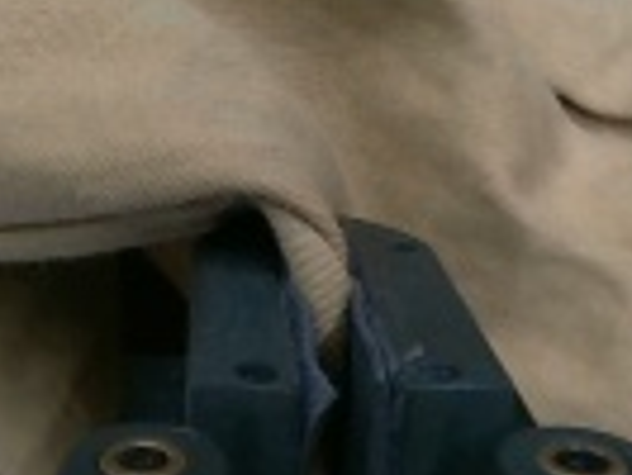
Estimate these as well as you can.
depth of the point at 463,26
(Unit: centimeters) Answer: 12.8 cm.
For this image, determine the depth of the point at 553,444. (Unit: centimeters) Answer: 7.5 cm.
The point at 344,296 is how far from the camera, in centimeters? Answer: 9.3 cm.
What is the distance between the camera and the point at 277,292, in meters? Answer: 0.090 m.
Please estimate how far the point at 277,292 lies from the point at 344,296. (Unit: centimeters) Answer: 0.7 cm.
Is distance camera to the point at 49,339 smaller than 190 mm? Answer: Yes.
